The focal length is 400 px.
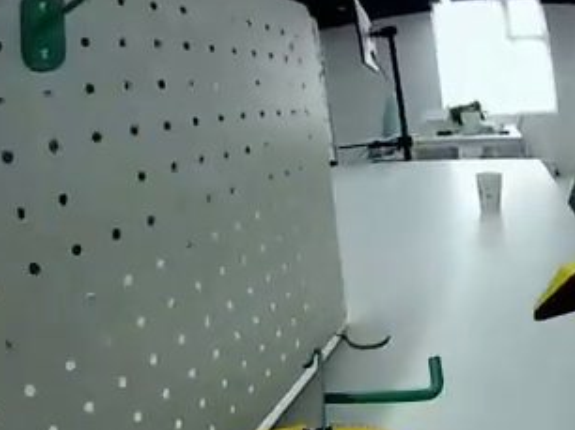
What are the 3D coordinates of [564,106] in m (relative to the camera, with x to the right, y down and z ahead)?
(3.859, -1.621, 4.474)

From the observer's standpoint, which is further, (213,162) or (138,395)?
(213,162)

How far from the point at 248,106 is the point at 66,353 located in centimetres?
21.5

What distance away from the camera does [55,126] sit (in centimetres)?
16.4

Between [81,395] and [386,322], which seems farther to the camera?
[386,322]

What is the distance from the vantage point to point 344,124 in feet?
18.126

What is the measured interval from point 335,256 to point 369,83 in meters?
5.398

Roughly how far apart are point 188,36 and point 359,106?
5.488m

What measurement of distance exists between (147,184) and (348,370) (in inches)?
10.97

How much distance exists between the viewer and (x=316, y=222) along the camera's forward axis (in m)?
0.396

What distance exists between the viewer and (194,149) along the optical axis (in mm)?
249

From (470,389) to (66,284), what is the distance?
0.334m

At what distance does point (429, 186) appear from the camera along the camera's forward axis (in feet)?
4.056

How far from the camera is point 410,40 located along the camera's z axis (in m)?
5.079

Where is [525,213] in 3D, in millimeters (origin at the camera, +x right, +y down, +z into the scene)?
(549, -12, 807)

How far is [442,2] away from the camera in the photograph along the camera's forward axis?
15.928 ft

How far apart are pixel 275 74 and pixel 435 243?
51.2 cm

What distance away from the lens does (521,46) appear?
457.4 cm

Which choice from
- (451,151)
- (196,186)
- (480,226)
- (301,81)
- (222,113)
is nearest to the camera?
(196,186)

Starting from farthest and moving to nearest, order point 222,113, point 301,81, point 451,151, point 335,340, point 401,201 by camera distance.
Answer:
point 451,151, point 401,201, point 335,340, point 301,81, point 222,113

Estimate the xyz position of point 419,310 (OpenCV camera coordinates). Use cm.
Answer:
(16.8, 12.1, 47.6)

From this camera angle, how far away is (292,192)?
356 mm

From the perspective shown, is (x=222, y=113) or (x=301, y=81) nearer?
(x=222, y=113)
